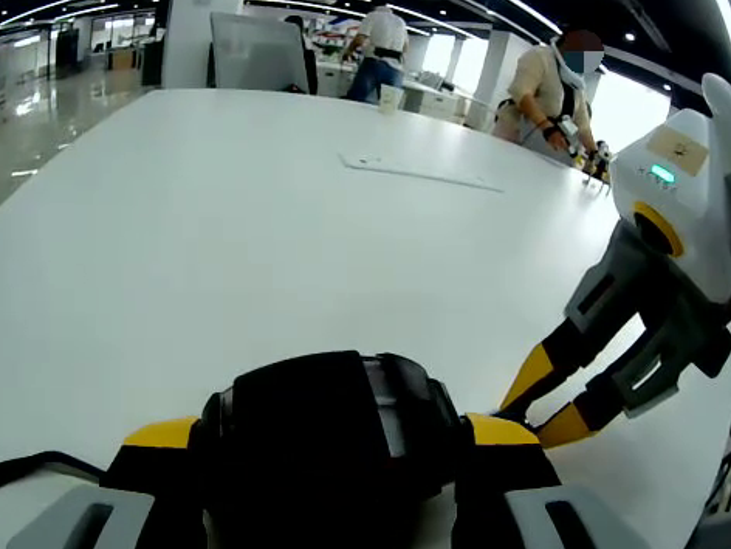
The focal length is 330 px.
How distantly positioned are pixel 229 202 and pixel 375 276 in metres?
0.172

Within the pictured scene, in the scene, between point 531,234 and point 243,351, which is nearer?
point 243,351

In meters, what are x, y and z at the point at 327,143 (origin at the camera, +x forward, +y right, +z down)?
(0.559, -0.067, -0.237)

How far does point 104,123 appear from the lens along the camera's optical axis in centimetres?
46.4

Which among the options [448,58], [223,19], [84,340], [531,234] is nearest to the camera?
[84,340]

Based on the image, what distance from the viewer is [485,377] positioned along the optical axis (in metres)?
0.223

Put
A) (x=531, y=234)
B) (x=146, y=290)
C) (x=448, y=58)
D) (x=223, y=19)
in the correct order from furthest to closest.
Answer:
1. (x=448, y=58)
2. (x=223, y=19)
3. (x=531, y=234)
4. (x=146, y=290)

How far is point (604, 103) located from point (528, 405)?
539.4 cm

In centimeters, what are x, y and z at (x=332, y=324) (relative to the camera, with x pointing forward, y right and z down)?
(22.5, -2.3, 3.5)

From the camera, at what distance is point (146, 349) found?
0.530 ft

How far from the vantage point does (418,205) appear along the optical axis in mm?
429

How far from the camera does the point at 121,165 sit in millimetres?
331

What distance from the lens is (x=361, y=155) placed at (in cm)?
52.6

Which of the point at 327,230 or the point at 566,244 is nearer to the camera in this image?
the point at 327,230

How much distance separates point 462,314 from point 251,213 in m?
0.221

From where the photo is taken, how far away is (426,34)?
5.234 meters

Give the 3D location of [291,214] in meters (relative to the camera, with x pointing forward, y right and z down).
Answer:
(0.327, -0.075, -0.061)

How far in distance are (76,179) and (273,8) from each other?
634.6cm

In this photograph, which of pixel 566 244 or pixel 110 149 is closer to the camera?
pixel 110 149

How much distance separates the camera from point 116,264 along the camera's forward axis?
0.668ft

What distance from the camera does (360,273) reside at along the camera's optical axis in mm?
277

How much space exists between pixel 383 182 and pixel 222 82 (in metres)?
0.859

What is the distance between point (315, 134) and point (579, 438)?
2.038ft
